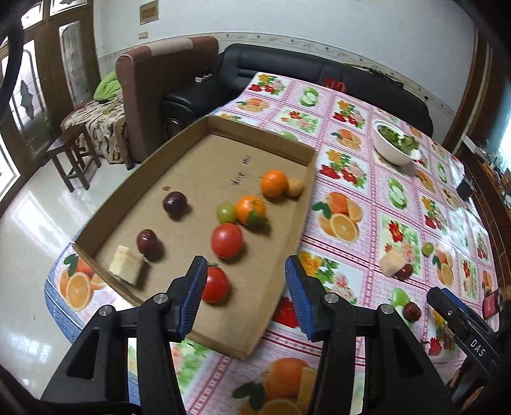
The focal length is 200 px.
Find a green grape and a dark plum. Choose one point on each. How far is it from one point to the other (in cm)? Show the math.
Green grape: at (226, 212), depth ≈ 21.5 cm
Dark plum: at (148, 242), depth ≈ 17.9 cm
Difference across the image ≈ 8.2 cm
Depth difference = 21.5 − 17.9 = 3.6 cm
Total distance = √(difference across the image² + depth difference²) = √(8.2² + 3.6²) = 9.0 cm
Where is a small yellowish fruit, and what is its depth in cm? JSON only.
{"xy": [294, 187], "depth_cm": 25.6}
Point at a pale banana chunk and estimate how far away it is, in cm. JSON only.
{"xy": [125, 269], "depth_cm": 15.6}
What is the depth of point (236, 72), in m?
1.309
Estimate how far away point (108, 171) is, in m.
1.421
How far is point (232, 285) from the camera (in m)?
0.186
